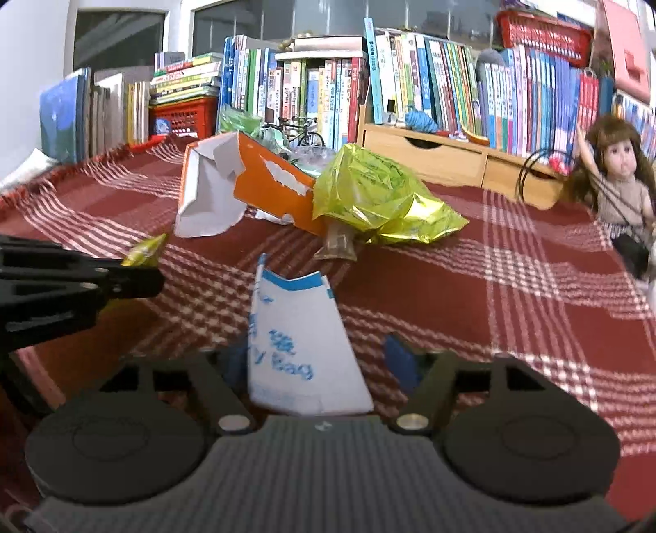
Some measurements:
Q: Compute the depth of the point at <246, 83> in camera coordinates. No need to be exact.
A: 62 cm
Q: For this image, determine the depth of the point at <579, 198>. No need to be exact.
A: 40 cm
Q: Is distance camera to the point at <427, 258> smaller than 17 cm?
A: no
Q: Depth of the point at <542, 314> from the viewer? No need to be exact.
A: 20 cm
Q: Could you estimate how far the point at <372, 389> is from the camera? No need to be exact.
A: 14 cm
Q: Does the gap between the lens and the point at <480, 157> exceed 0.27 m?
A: yes
